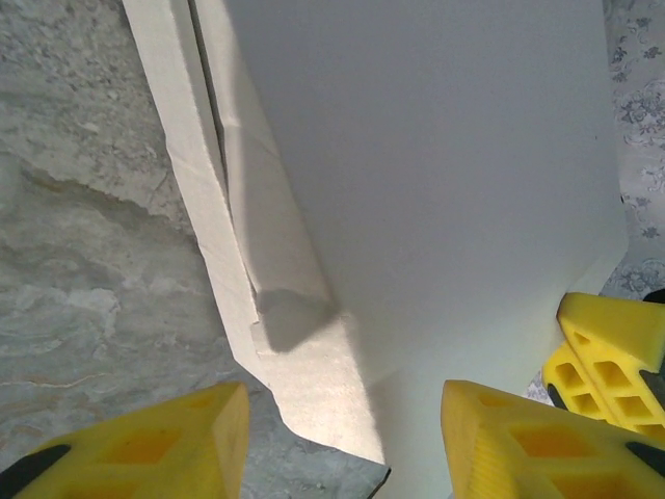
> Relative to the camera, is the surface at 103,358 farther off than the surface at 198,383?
no
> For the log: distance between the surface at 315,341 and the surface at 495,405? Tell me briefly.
About 41mm apart.
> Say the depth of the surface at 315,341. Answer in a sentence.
That's 96mm.
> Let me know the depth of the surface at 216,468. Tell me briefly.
About 72mm from the camera.
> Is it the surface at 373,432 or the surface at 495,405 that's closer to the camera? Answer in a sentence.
The nearer one is the surface at 495,405.
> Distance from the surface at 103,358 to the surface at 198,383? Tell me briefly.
approx 40mm
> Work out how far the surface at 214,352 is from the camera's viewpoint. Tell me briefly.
About 153mm.
